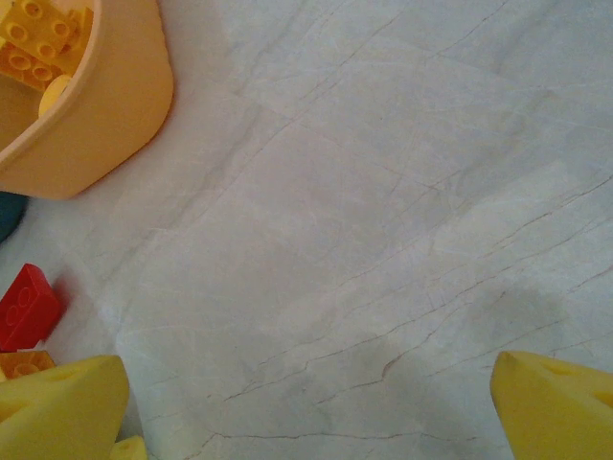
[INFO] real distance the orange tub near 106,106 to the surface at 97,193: 3.3in
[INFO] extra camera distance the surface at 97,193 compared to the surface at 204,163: 1.7in
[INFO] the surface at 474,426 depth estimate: 5.3in
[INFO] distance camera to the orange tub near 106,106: 8.1in
